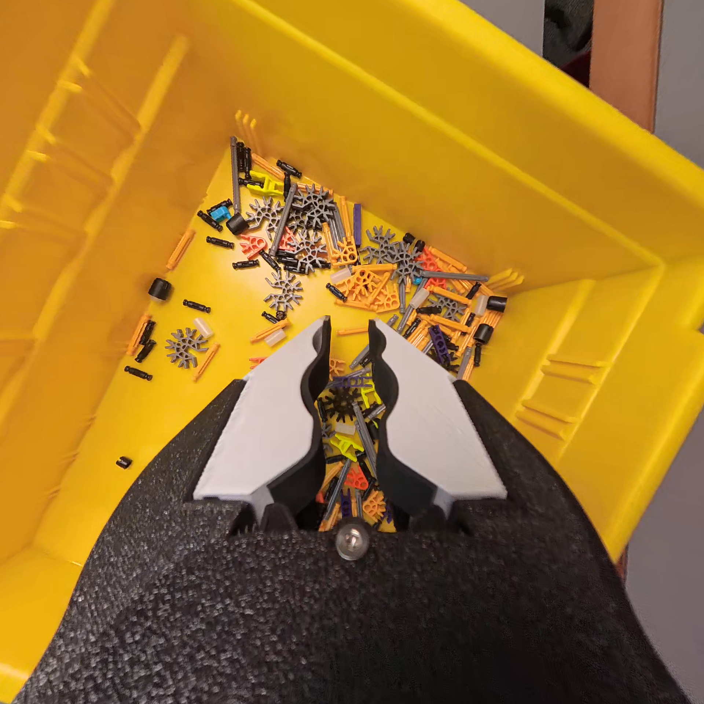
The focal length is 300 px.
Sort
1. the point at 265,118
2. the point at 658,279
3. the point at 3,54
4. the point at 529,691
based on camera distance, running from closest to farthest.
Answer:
the point at 529,691, the point at 3,54, the point at 658,279, the point at 265,118

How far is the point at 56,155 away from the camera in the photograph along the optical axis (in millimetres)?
95

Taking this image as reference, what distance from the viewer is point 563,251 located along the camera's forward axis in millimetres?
123

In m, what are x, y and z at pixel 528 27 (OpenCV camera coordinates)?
(0.103, -0.189, 0.172)

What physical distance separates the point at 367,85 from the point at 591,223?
90 millimetres

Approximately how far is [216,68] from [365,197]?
0.265 ft

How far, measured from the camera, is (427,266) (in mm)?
172

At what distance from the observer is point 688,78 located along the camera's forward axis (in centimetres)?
11.6

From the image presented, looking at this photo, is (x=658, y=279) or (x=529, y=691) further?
(x=658, y=279)

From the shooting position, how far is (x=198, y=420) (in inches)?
3.17

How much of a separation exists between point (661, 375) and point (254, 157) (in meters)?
0.199

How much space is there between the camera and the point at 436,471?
2.68 inches

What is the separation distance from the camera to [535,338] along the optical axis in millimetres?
145

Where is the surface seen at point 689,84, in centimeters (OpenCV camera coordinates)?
(13.4, -10.6, 11.7)

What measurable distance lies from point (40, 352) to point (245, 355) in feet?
0.272

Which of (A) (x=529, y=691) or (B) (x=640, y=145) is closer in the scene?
(A) (x=529, y=691)

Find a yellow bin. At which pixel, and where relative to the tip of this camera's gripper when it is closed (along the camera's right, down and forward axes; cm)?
(419, 125), offset (2.3, -6.4, -5.0)

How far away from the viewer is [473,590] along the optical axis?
0.151ft
